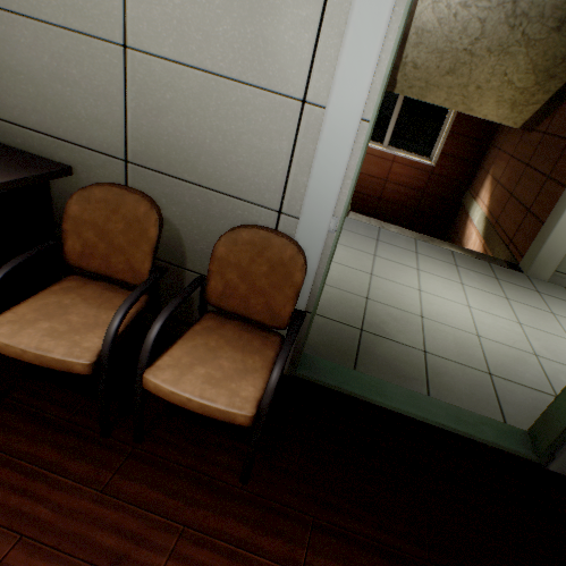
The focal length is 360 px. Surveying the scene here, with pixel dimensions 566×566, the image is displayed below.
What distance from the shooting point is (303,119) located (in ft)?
5.05

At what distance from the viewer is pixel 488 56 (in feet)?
16.0

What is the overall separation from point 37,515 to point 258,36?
1.97 metres

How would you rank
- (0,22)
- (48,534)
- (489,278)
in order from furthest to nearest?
(489,278)
(0,22)
(48,534)

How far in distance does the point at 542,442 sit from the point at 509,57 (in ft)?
16.8

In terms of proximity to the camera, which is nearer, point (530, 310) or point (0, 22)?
point (0, 22)

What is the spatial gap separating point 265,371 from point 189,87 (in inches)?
50.0

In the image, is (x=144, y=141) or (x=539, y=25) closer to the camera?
(x=144, y=141)

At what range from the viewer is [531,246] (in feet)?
15.1

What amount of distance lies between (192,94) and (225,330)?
3.47 feet

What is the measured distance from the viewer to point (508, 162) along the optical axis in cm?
657

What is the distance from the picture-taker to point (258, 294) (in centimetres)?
171

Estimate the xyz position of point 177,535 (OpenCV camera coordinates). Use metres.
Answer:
(-0.39, 0.95, 1.38)

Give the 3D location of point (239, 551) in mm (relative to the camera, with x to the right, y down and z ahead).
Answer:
(-157, 1010, 1364)

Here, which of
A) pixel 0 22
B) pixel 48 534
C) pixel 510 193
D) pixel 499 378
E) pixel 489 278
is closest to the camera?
pixel 48 534

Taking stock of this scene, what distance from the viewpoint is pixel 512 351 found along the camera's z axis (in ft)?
9.57

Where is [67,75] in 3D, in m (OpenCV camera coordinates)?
(-0.98, -0.96, 1.76)

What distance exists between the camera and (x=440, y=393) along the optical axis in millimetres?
2312

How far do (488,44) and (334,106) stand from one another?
479 centimetres

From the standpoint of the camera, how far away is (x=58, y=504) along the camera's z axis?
55.3 inches

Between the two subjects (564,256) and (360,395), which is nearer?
(360,395)

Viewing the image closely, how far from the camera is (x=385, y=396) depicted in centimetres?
215

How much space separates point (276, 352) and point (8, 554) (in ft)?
3.70
